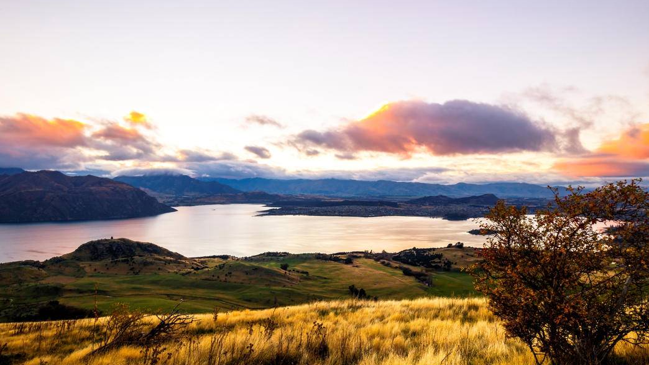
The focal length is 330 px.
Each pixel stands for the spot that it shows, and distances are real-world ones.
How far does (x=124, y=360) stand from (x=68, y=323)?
767 centimetres

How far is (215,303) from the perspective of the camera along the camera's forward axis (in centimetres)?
4181

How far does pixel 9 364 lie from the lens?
643cm

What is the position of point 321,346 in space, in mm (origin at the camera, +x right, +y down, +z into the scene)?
(-86, 3293, 6564)

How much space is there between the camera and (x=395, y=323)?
9410mm

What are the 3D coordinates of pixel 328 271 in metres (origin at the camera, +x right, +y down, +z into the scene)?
(0.74, 21.43, 78.71)

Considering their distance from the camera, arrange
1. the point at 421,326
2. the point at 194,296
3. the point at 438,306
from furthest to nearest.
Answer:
the point at 194,296 > the point at 438,306 > the point at 421,326

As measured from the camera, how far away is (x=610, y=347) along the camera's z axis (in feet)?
14.1

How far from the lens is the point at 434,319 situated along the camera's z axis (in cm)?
997

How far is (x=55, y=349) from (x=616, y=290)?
11087 millimetres

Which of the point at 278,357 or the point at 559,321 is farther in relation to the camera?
the point at 278,357

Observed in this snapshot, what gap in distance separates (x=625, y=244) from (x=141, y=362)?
788 centimetres

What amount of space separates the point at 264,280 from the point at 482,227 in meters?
60.5

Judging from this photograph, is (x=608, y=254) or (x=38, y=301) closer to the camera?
(x=608, y=254)

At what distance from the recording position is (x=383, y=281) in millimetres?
68534

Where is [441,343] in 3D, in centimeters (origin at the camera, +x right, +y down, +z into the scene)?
(236, 329, 680)

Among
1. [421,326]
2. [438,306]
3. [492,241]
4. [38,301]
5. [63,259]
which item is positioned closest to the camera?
[492,241]

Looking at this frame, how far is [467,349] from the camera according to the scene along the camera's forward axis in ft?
20.8

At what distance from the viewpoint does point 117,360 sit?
5.94 m

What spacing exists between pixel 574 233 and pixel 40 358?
1001 centimetres

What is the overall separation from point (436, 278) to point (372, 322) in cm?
6898

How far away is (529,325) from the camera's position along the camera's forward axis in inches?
185
